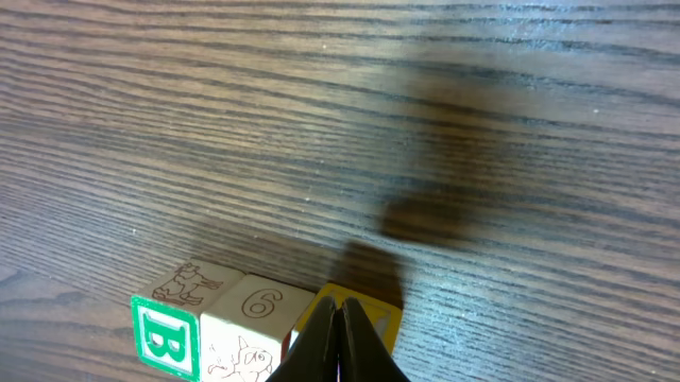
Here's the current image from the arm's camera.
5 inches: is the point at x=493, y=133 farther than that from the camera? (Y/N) N
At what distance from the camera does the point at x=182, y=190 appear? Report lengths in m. The camera is 0.141 metres from the point at x=182, y=190.
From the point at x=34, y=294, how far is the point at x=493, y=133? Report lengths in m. Around 0.253 metres, point to point.
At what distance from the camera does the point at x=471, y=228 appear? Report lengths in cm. Its depth is about 10.7 centimetres.
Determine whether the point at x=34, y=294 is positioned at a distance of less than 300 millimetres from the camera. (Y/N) Y
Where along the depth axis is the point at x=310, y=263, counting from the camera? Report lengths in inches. Depth: 5.1 inches.
